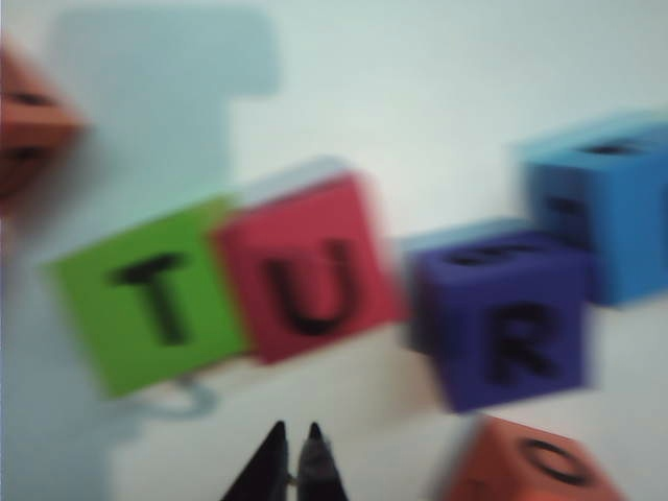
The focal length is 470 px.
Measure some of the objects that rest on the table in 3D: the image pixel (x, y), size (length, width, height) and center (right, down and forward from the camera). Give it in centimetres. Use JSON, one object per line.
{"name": "blue letter block", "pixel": [501, 317], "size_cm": [5.3, 4.9, 5.2], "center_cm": [5.8, 2.2, 18.0]}

